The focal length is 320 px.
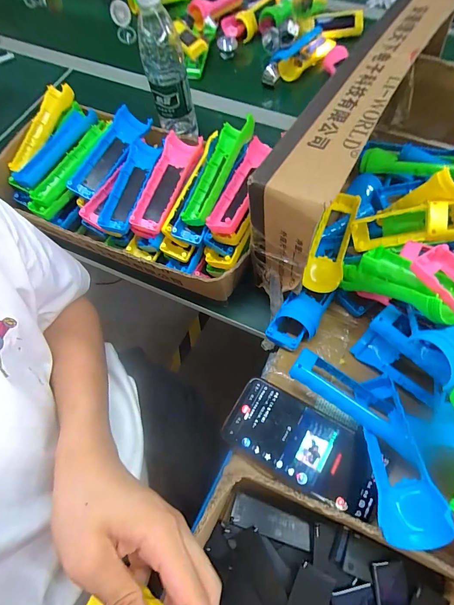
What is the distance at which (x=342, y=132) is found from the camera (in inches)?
12.23

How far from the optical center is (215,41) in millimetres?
760

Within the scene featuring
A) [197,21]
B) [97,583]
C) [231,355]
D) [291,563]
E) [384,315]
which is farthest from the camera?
[231,355]

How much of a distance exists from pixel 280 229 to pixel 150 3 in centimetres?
38.1

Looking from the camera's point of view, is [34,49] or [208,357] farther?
[208,357]

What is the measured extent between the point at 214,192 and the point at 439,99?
0.366m

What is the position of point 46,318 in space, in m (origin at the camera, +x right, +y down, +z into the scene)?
(-0.203, 0.019, 0.374)

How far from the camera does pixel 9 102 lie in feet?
2.679

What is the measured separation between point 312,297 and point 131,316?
1.100 meters

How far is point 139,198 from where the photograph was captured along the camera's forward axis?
0.443 m

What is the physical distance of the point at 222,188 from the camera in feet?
1.371

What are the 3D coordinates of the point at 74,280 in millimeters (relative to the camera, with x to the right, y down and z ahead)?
(-180, -24, 394)

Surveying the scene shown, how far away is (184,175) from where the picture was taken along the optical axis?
0.449 meters

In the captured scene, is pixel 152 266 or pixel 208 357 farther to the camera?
pixel 208 357

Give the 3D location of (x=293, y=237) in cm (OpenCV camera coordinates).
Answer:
(6.8, -6.4, 32.4)

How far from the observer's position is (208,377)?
53.44 inches

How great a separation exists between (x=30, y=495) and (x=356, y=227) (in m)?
0.430

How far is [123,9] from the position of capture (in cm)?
85.3

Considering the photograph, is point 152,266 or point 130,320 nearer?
point 152,266

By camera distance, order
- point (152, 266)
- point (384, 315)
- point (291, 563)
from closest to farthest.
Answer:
point (291, 563), point (384, 315), point (152, 266)

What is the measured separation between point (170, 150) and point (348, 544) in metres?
0.514

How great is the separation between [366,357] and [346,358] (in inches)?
0.92

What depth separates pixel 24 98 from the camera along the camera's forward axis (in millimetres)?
817
